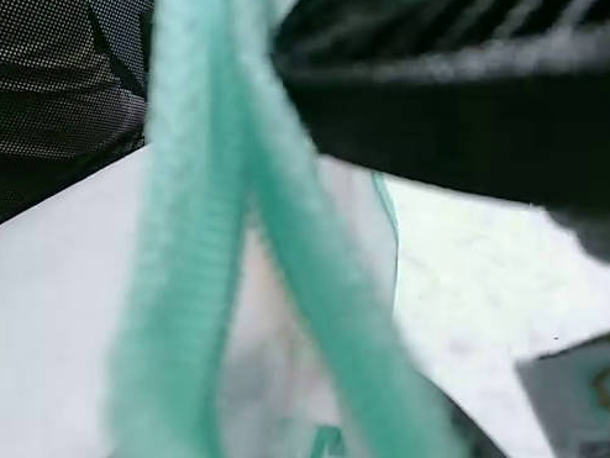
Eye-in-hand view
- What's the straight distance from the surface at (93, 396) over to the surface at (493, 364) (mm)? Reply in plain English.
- In the real scene, the surface at (93, 396) and the surface at (493, 364) are separated by 177 millimeters, point to point.
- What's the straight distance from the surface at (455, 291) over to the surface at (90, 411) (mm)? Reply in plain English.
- In the real scene, the surface at (455, 291) and the surface at (90, 411) are separated by 173 millimeters, point to point.
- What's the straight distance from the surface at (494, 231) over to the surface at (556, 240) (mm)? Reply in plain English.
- In the real scene, the surface at (494, 231) and the surface at (556, 240) are separated by 29 millimeters, point to point.
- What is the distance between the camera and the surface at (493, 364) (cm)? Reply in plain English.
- The distance between the lens and the surface at (493, 364) is 23.5 centimeters.
